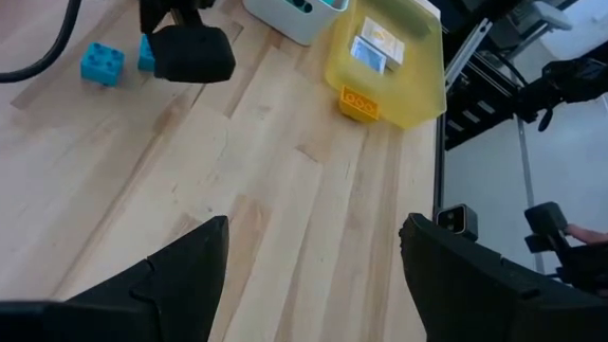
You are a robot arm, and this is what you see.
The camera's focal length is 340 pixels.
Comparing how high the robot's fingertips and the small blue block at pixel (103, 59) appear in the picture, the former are lower.
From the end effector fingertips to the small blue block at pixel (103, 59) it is 322 millimeters.
